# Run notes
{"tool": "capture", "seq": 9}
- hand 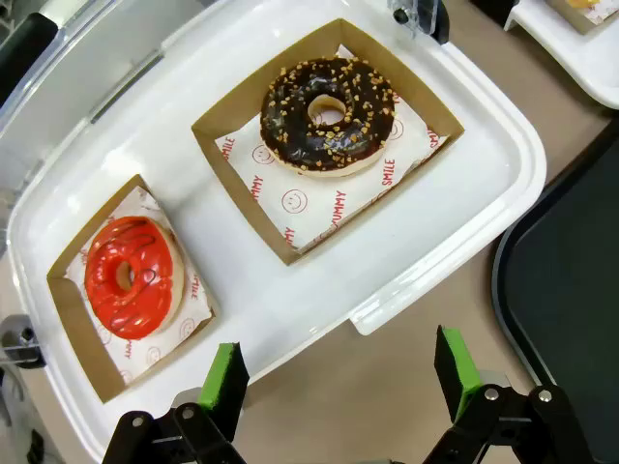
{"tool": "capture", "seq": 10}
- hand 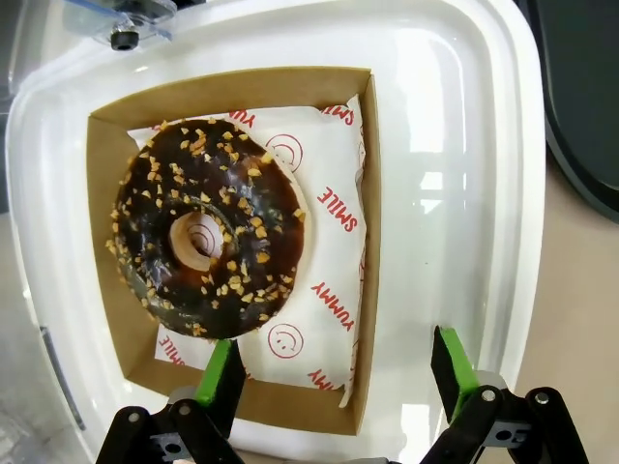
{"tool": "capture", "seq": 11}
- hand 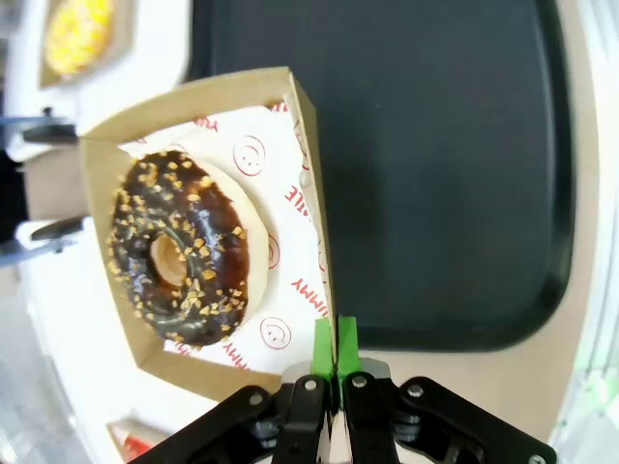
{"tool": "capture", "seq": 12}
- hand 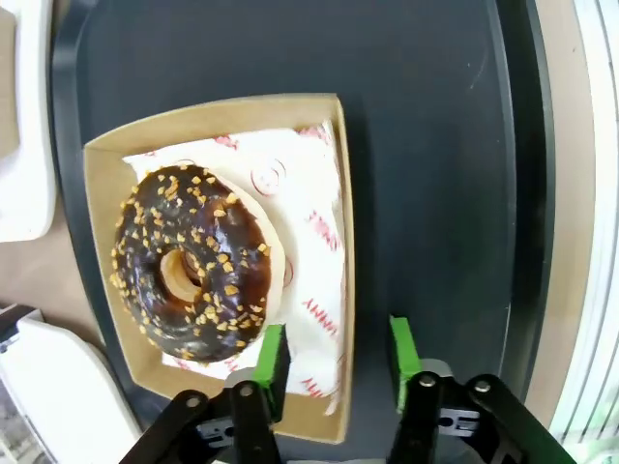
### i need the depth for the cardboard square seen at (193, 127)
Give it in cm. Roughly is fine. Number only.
14

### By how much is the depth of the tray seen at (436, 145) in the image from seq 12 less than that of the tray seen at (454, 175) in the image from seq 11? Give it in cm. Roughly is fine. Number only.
8

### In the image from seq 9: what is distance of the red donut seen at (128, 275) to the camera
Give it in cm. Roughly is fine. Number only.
25

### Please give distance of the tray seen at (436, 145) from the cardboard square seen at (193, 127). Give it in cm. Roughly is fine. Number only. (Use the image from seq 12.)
11

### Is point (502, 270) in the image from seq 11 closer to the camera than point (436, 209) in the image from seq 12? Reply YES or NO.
NO.

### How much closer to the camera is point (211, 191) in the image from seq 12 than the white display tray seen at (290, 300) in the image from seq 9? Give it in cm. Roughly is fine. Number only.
11

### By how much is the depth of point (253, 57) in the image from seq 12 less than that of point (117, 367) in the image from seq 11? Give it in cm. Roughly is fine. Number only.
20

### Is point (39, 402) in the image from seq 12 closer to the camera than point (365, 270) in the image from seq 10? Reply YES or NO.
NO.

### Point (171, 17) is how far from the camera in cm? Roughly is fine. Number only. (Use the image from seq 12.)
15

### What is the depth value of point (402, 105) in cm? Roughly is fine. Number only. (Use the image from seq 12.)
14

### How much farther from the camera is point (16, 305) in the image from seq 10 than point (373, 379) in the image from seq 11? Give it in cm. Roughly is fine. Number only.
9

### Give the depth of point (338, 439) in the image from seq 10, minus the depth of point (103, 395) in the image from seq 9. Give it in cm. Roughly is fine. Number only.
-6

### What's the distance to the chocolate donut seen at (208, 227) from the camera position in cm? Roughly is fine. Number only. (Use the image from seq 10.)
15

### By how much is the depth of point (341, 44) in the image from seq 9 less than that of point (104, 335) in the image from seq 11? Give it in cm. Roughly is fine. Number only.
9

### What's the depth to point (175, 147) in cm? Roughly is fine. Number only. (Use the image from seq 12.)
16

